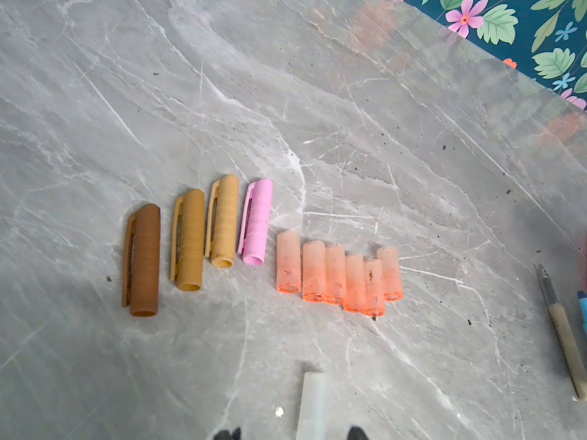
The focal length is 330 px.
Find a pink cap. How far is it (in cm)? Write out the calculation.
Pixel: (257, 204)
Endpoints: (250, 264), (260, 179)
Size in pixels = √((260 − 250)² + (264 − 179)²) = 86 px
Actual size ≈ 5.6 cm
Distance from the camera = focal length × actual size / size in pixels = 330 × 5.6 / 86 = 21.5 cm
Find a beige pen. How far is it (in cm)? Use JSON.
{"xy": [584, 386], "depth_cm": 29.5}
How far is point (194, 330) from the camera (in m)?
0.178
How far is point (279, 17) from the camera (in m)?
0.316
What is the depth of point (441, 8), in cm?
48.7
